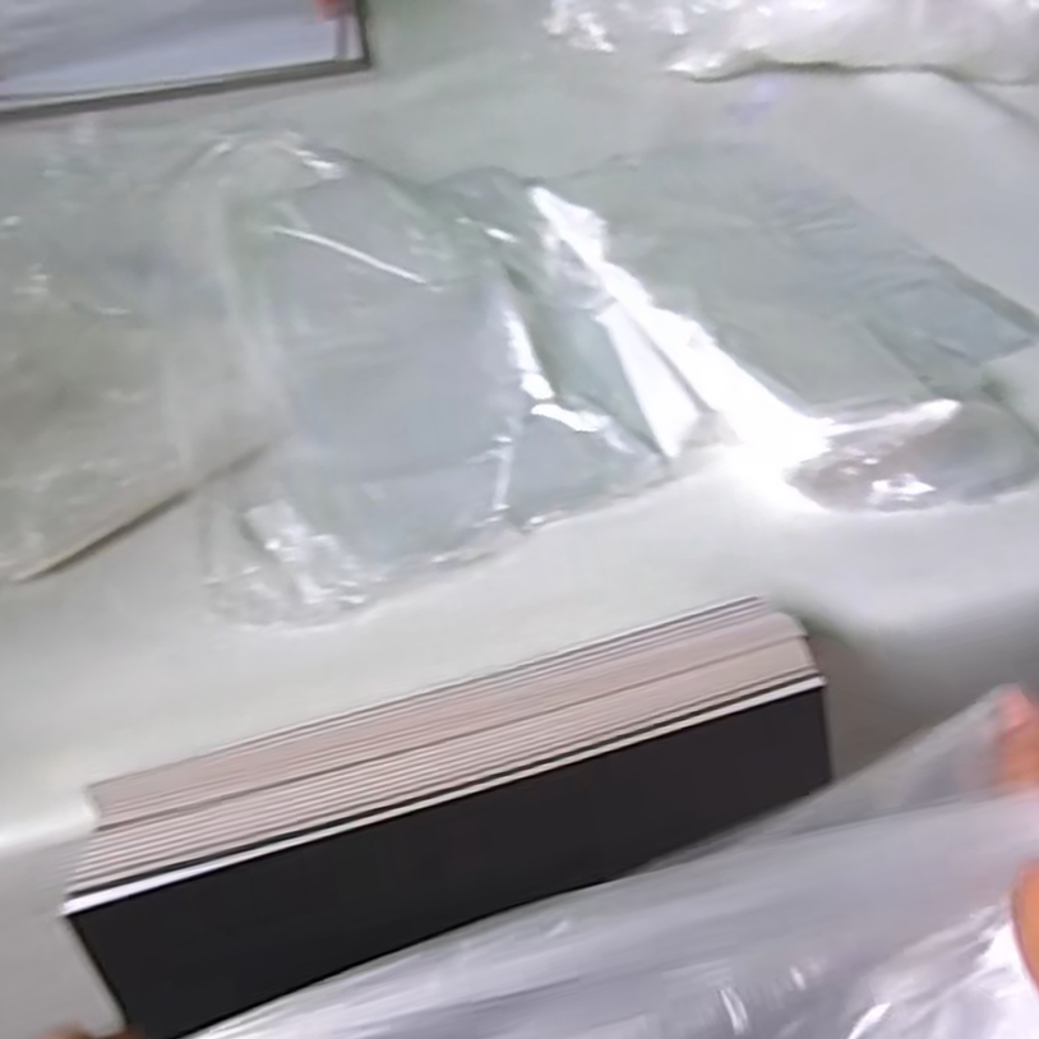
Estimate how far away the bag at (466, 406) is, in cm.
53.9
